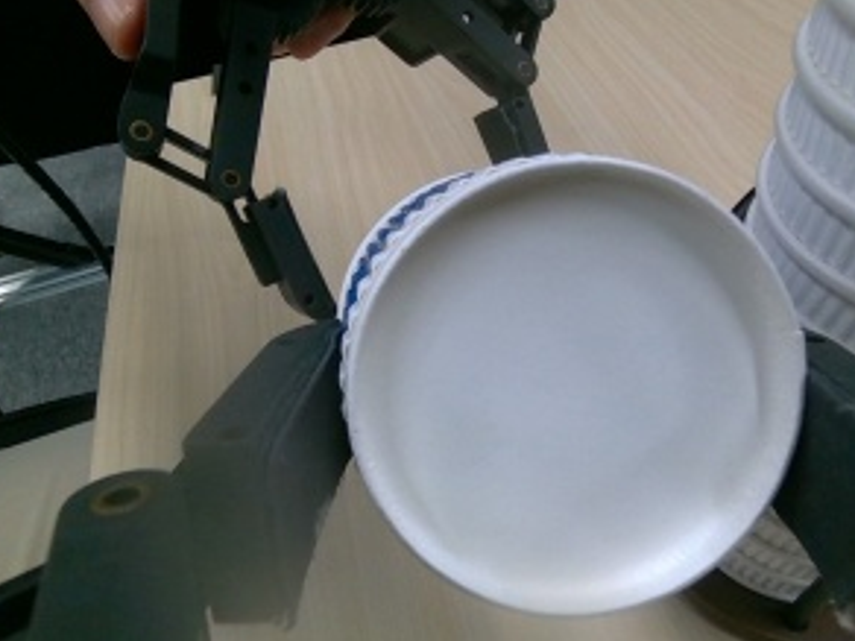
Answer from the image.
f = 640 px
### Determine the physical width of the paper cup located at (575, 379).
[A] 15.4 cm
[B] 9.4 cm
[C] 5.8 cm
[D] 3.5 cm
C

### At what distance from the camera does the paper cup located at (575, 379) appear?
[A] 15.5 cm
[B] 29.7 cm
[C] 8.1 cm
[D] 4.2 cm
C

